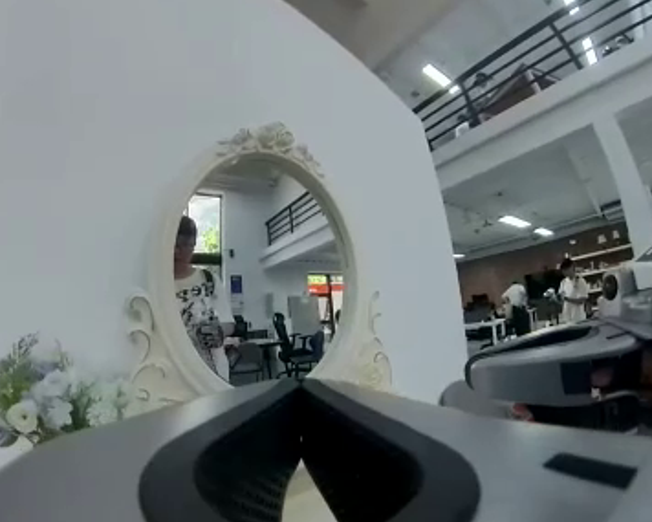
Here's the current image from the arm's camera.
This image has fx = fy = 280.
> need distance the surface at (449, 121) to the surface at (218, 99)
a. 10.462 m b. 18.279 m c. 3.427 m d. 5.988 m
c
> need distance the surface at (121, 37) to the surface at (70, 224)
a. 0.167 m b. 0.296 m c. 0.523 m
c
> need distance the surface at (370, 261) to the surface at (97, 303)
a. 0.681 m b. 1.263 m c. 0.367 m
a
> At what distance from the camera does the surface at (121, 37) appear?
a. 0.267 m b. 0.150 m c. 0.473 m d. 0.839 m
c
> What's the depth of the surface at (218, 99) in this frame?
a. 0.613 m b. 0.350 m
a
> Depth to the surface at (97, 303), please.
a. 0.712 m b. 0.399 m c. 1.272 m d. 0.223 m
b
